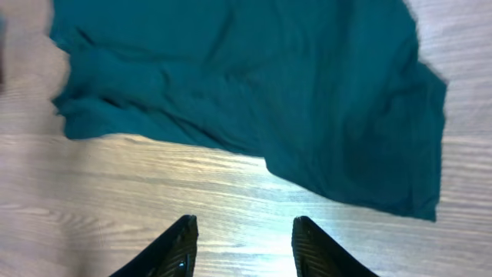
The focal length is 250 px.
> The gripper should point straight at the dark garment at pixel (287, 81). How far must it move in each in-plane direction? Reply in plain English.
That's 5.5 cm to the right and 0.3 cm up.
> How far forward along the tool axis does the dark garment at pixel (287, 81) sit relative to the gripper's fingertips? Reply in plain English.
About 25.1 cm along the axis.
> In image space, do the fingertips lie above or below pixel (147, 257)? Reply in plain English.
In the photo, the fingertips are above pixel (147, 257).
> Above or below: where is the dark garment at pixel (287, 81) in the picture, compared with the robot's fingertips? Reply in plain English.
In the picture, the dark garment at pixel (287, 81) is above the robot's fingertips.
